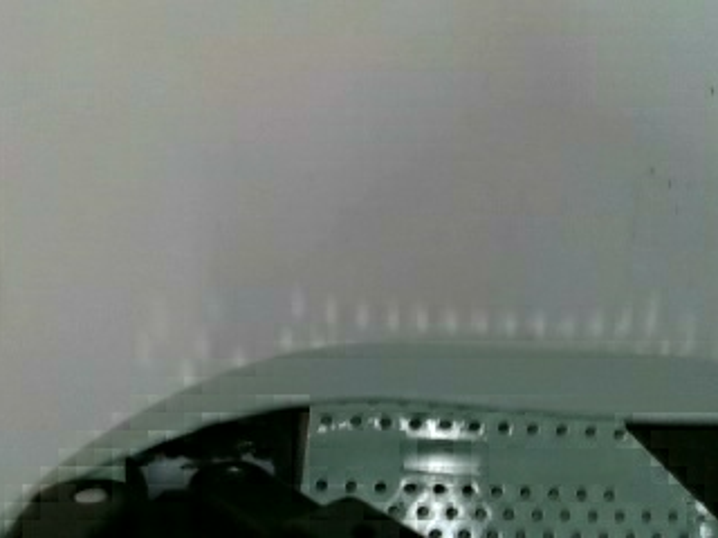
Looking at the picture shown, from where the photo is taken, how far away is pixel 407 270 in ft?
0.640

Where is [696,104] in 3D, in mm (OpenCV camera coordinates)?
(92, -45, 194)

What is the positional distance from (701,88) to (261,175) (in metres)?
0.123

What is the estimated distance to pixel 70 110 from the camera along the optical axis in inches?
7.26

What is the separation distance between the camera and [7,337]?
0.609ft

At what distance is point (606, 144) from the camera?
7.65 inches

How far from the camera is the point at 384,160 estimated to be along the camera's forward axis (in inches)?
7.52

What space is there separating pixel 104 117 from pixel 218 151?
0.105 ft

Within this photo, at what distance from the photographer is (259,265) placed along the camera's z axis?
0.628ft

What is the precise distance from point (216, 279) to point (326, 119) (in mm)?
53

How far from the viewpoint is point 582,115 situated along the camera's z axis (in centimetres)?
19.3

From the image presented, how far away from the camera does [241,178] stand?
0.189 meters

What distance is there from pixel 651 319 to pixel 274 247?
4.26 inches

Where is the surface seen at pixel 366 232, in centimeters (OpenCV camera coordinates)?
(0.2, -1.0, 19.3)

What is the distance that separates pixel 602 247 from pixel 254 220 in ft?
0.319

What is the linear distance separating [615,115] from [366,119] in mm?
68

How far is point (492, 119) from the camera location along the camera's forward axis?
0.192 metres

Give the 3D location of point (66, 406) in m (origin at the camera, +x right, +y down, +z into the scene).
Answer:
(-0.081, 0.038, 0.189)
